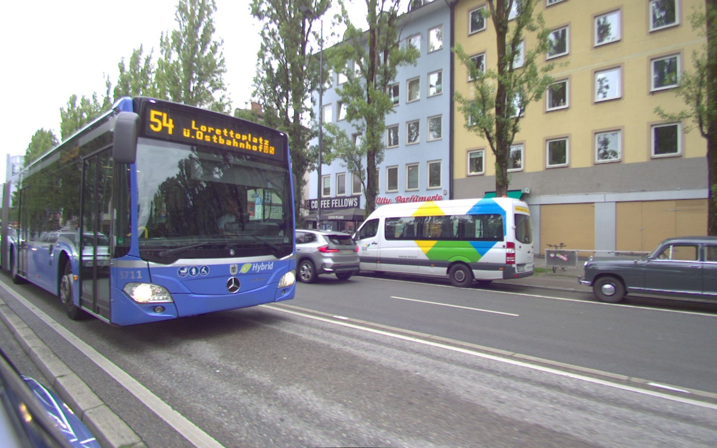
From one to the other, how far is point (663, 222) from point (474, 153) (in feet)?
32.0

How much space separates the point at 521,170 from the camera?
20725 mm

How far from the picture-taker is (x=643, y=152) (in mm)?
17157

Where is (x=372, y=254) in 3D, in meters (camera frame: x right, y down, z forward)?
(0.57, 0.92, 10.93)

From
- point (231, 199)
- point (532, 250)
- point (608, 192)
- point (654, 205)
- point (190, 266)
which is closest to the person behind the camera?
point (190, 266)

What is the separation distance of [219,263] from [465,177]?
66.2 feet

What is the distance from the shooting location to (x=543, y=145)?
2000cm

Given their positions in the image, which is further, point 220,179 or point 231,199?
point 231,199

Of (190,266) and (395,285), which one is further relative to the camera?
(395,285)

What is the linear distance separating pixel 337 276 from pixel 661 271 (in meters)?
7.44

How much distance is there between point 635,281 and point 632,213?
11.4 metres

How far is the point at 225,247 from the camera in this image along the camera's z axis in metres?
5.16

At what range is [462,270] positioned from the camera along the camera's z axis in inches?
426

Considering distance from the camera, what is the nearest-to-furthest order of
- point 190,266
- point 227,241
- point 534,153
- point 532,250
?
point 190,266 → point 227,241 → point 532,250 → point 534,153

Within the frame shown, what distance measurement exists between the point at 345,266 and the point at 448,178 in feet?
50.4

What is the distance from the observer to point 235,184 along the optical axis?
18.5 feet

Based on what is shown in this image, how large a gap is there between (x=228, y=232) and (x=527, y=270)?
841cm

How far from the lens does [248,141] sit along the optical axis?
5783mm

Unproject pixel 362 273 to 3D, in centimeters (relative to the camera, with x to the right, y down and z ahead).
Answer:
(26, 138, 1048)

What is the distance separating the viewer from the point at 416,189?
25.4 metres

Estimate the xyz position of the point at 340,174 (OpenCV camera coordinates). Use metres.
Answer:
(-1.06, -3.79, 30.22)

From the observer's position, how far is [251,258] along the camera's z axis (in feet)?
17.8

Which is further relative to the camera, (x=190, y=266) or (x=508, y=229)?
(x=508, y=229)
